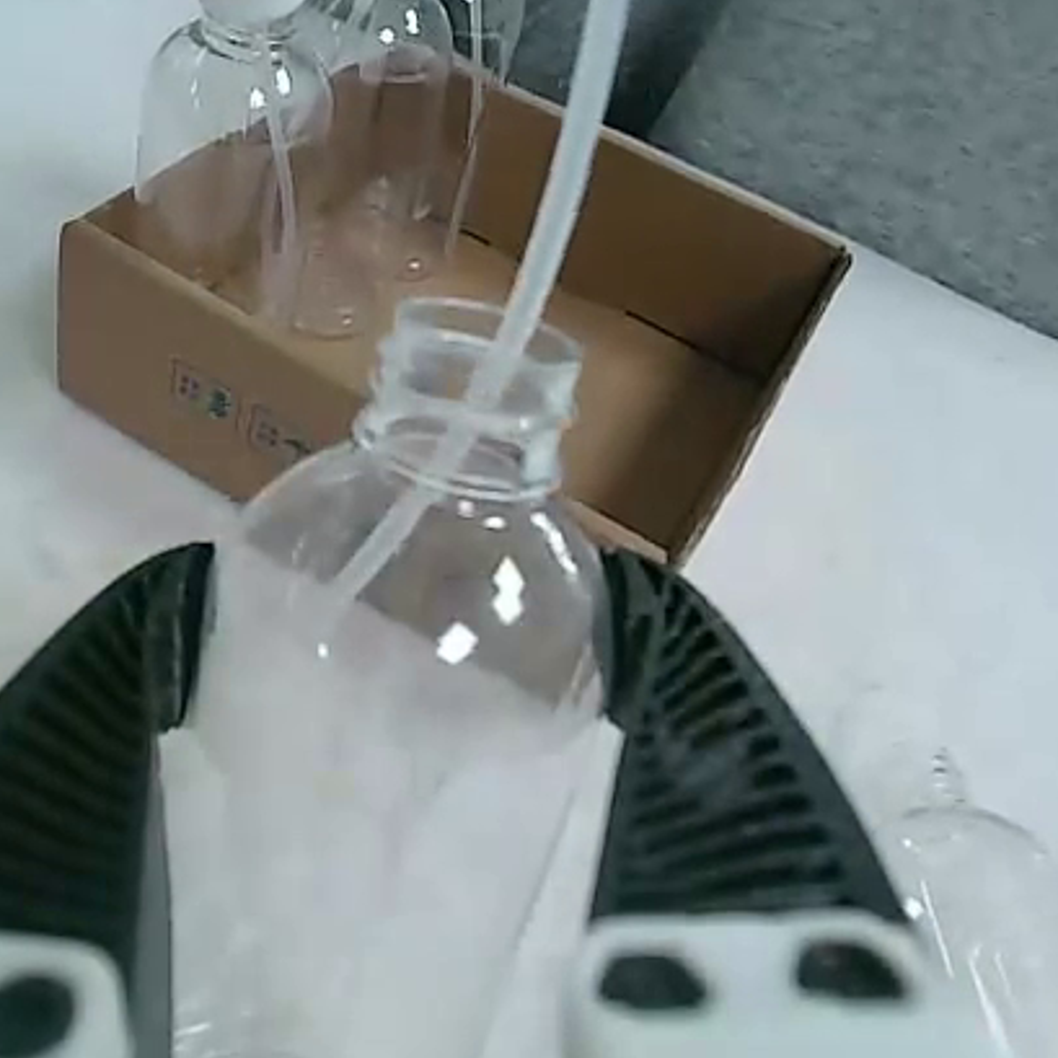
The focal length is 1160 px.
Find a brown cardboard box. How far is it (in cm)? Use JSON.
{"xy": [691, 293], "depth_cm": 36.4}
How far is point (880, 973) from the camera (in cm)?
7.5
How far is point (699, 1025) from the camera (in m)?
0.071
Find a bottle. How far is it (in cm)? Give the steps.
Location: (236, 97)
Endpoints: (144, 112), (324, 77)
Size in the image = √((324 − 144)² + (112 − 77)²) = 183 px
Physical size ≈ 4.1 cm
Depth = focal length × physical size ÷ size in the image = 1160 × 4.1 ÷ 183 = 26.0 cm
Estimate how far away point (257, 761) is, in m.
0.136
